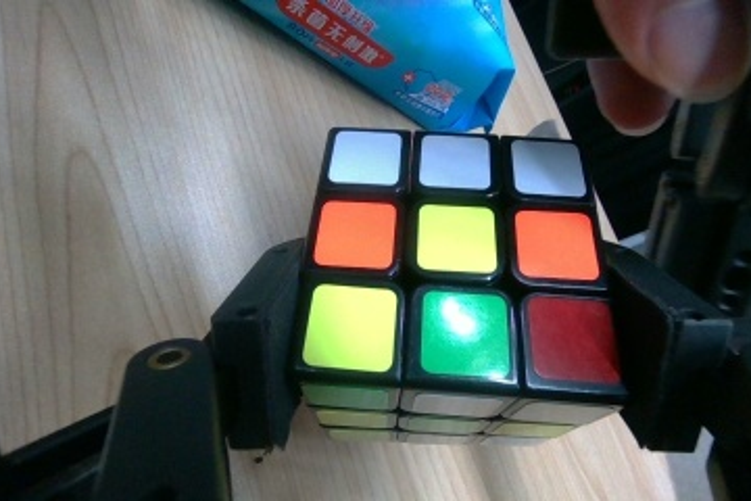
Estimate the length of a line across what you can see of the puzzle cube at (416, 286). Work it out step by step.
Physical size ≈ 4.9 cm
Edges: (302, 282), (609, 294)
Size in pixels = √((609 - 302)² + (294 - 282)²) = 307 px
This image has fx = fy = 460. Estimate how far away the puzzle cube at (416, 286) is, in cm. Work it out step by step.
Depth = focal length × physical size / size in pixels = 460 × 4.9 / 307 = 7.3 cm
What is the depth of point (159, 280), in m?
0.13
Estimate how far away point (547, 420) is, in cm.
7.4
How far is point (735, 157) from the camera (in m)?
0.07
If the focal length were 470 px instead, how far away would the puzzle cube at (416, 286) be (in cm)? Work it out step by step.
Depth = focal length × physical size / size in pixels = 470 × 4.9 / 307 = 7.5 cm
